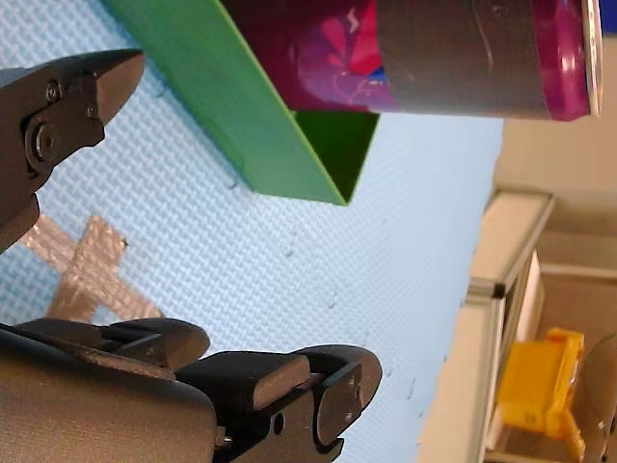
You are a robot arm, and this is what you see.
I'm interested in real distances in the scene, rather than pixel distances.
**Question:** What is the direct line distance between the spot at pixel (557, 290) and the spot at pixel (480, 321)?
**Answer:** ~20.4 inches

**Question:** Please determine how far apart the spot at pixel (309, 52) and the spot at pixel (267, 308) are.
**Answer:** ~5.3 inches

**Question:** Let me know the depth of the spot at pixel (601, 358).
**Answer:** ~59.4 inches

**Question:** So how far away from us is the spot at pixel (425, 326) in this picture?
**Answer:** ~19.7 inches

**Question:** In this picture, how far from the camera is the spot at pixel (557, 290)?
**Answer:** ~65.7 inches

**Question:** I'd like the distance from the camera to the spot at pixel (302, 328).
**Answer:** ~13.5 inches

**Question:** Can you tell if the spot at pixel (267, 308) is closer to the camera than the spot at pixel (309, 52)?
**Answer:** no

